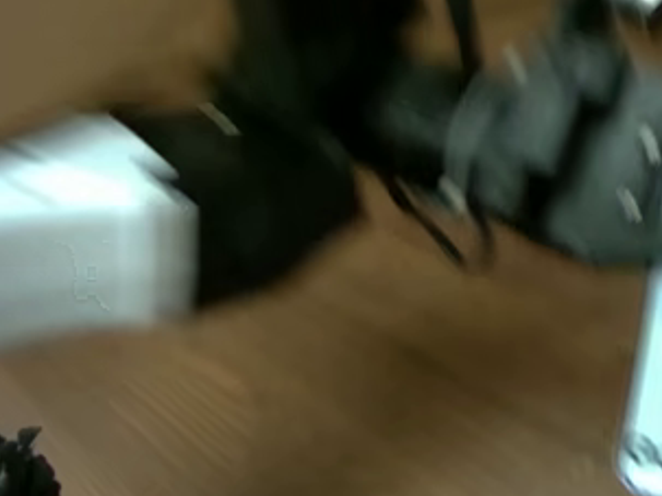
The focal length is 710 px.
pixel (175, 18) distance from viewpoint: 36.9 in
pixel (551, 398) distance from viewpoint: 18.5 in
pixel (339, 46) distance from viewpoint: 9.9 in
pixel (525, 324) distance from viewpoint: 19.9 in
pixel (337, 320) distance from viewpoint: 22.9 in
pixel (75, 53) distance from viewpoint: 33.8 in
